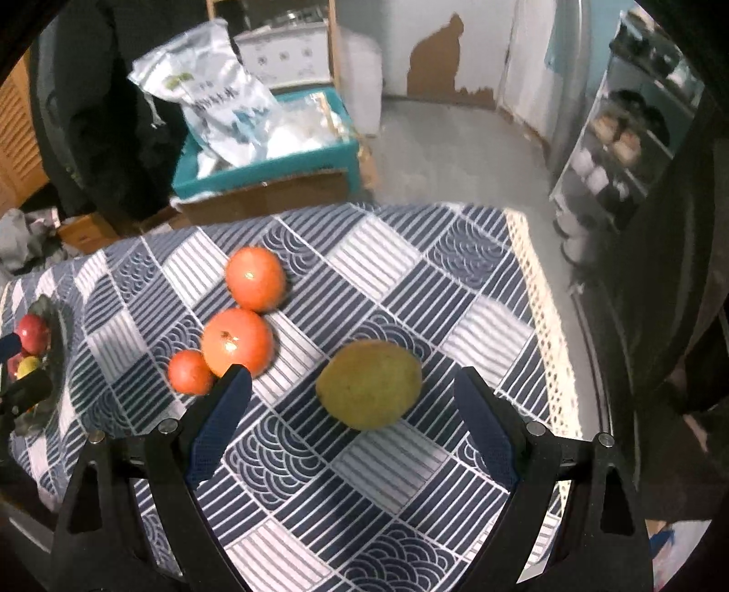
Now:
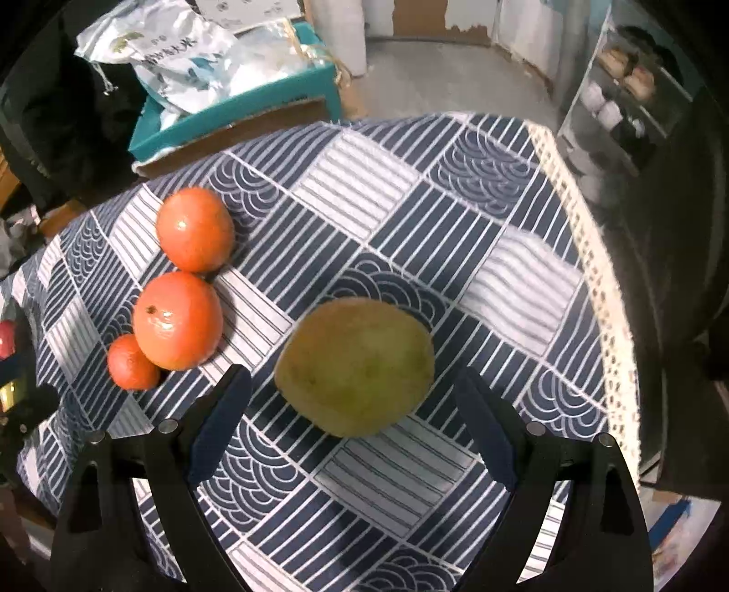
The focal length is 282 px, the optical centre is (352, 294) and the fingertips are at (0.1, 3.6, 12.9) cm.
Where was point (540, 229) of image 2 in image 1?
[503, 297]
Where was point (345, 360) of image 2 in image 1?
[366, 377]
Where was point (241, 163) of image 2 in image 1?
[289, 230]
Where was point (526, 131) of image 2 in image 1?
[504, 219]
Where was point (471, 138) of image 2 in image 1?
[461, 225]
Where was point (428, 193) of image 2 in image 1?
[426, 269]
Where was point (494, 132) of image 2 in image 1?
[479, 220]
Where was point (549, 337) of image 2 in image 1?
[504, 373]
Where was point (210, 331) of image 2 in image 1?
[264, 355]
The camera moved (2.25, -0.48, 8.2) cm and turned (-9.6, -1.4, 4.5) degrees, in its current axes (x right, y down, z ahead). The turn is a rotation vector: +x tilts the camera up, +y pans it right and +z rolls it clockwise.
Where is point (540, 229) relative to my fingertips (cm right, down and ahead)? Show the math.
In image 1: (503, 297)
Lens distortion: too large to triangulate
Depth ≈ 16.6 cm
Right of the camera ≈ 13.5 cm
Down from the camera ≈ -4.7 cm
From the fingertips = (right, down, depth) - fingertips = (13.5, -4.7, 16.6) - (0.1, 3.6, 12.9) = (13.4, -8.3, 3.7) cm
Between the fingers? no
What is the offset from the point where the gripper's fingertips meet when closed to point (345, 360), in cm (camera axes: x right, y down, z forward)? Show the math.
In image 1: (366, 377)
Lens distortion: too large to triangulate
Depth ≈ 11.2 cm
Right of the camera = (x - centre x) · depth / focal length = (345 - 352) · 11.2 / 282 = -0.3 cm
Down from the camera = (y - centre y) · depth / focal length = (360 - 294) · 11.2 / 282 = 2.6 cm
From the fingertips = (right, down, depth) - fingertips = (-0.3, 2.6, 11.2) - (0.1, 3.6, 12.9) = (-0.4, -1.0, -1.7) cm
Between the fingers? maybe
